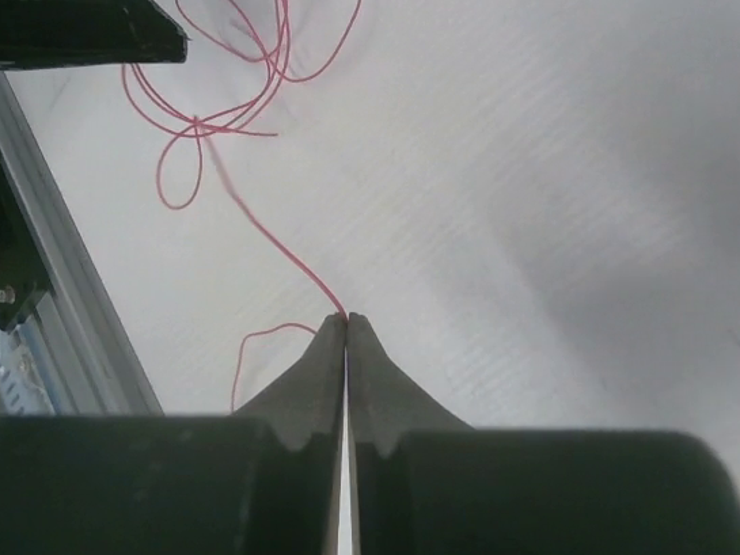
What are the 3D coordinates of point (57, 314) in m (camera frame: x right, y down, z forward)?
(-0.224, 0.026, 0.368)

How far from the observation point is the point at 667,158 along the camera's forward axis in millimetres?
181

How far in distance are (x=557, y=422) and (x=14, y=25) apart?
24.3cm

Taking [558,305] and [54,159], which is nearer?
[558,305]

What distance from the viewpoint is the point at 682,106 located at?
7.03 inches

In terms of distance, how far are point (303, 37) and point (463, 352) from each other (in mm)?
167

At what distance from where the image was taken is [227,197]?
281 millimetres

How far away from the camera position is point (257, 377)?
27.8cm

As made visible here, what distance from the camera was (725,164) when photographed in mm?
173

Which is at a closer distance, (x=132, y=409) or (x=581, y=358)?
(x=581, y=358)

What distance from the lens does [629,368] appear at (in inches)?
7.49

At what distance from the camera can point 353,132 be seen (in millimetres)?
241

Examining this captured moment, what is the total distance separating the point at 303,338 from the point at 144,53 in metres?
0.144

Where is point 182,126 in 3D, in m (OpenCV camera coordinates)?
(-0.106, -0.086, 0.295)

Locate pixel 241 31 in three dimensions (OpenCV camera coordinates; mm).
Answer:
(-67, -129, 270)

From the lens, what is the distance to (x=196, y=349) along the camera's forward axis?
0.299 meters

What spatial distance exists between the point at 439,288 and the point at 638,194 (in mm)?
82

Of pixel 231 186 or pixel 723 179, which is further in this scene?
pixel 231 186

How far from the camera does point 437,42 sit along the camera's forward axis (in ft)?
0.720

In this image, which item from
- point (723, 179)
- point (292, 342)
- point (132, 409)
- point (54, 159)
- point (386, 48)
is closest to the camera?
point (723, 179)

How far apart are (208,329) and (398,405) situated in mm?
229

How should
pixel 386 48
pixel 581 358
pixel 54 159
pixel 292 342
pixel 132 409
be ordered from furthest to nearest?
pixel 54 159 → pixel 132 409 → pixel 292 342 → pixel 386 48 → pixel 581 358

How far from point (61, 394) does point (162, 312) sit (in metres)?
0.132
